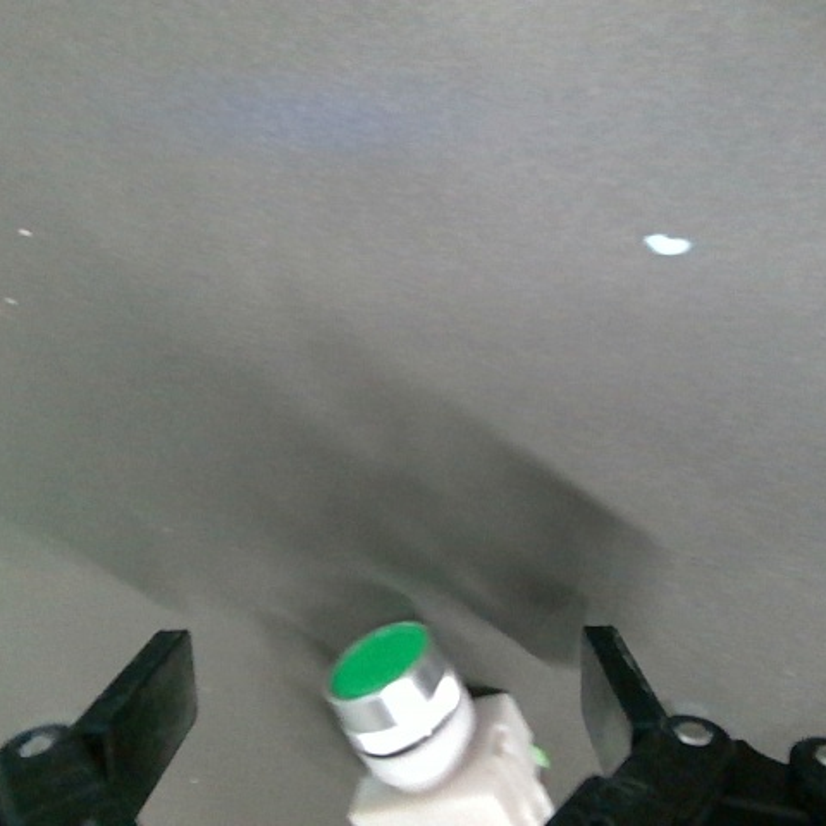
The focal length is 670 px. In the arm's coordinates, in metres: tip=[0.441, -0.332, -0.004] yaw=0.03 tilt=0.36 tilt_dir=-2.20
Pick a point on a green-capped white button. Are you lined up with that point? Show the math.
Green-capped white button: pixel (394, 680)
Spot straight below the gripper: (390, 672)
Gap right in the image ≈ 0.007 m
Gap up in the image ≈ 0.016 m
Image right, in the arm's axes = (cos(yaw), sin(yaw)) = (cos(0.03), sin(0.03)) = (1.000, 0.030)
Image up, in the arm's axes = (-sin(yaw), cos(yaw)) = (-0.030, 1.000)
Move = gap right · image right + gap up · image up = 0.007 · (1.000, 0.030) + 0.016 · (-0.030, 1.000) = (0.007, 0.016) m
Target = tip + move = (0.441, -0.332) + (0.007, 0.016) = (0.448, -0.316) m
Distance to move = √(0.007² + 0.016²) = 0.017 m
Lined up (within 0.02 m)? 0.017 < 0.02, so yes
